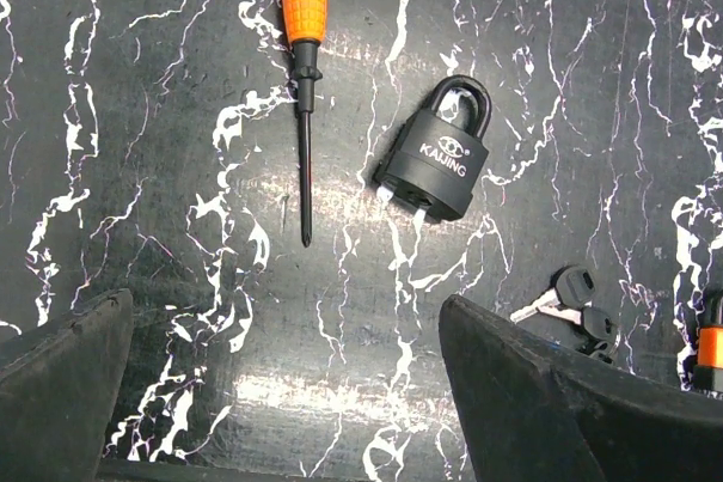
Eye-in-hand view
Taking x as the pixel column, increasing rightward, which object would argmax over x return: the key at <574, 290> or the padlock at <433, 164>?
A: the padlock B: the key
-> B
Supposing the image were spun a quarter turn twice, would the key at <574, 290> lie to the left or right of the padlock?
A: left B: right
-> A
